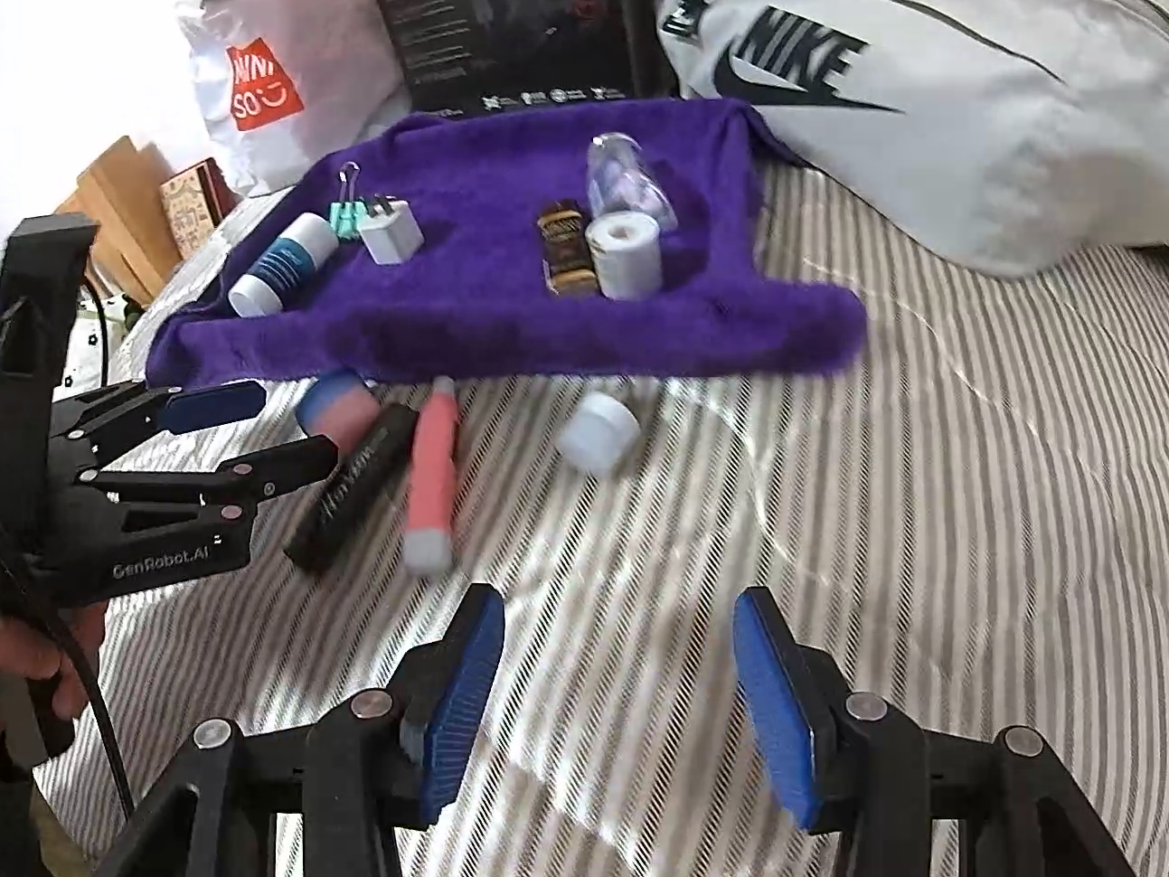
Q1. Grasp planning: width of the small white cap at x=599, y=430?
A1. I'd put it at 1.0 inches.

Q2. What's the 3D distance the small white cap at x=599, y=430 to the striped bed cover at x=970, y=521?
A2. Estimated: 5.3 inches.

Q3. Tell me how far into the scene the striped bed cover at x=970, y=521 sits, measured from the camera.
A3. About 6.4 inches.

